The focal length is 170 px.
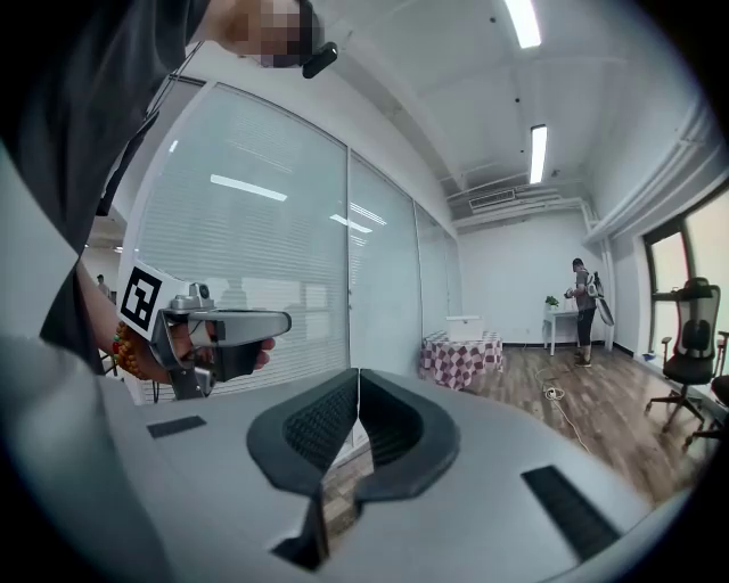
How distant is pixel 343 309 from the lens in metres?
1.082

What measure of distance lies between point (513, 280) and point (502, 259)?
49.9 cm

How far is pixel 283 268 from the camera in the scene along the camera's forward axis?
822mm

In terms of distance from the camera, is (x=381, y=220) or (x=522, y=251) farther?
(x=522, y=251)

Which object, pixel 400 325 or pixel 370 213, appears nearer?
pixel 370 213

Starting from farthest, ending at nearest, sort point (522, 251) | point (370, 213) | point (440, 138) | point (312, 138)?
1. point (522, 251)
2. point (440, 138)
3. point (370, 213)
4. point (312, 138)

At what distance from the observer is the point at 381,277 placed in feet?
4.516

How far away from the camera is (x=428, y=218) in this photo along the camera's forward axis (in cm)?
232.5

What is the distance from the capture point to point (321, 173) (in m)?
1.016

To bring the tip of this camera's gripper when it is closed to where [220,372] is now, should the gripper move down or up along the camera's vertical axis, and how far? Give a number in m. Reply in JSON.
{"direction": "down", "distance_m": 0.042}

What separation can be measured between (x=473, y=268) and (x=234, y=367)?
4185mm

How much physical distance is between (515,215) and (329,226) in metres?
3.719

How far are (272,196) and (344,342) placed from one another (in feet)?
3.113

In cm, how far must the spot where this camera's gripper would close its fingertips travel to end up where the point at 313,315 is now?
87.6

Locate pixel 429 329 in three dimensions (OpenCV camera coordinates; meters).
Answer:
(0.829, 0.528, 2.030)

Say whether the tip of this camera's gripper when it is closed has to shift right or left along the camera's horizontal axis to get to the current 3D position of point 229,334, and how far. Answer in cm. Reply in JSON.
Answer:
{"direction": "left", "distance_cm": 12.7}

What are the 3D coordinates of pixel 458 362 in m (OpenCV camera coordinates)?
(0.833, 0.662, 1.326)

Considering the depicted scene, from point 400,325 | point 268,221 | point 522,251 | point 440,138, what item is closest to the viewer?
point 268,221

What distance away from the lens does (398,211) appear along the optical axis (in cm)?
167.6

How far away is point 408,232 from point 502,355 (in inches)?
112.56

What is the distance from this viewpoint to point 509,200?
8.015 feet

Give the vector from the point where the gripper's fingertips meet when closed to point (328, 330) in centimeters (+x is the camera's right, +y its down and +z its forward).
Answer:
(-20.1, 20.6, 88.9)

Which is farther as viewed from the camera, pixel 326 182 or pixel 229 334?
pixel 326 182

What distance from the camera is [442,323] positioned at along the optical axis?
2.404m

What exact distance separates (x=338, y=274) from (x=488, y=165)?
326.2cm

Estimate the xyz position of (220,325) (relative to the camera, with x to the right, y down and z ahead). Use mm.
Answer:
(-143, 38, 141)

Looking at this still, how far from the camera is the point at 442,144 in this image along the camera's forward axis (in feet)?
6.465
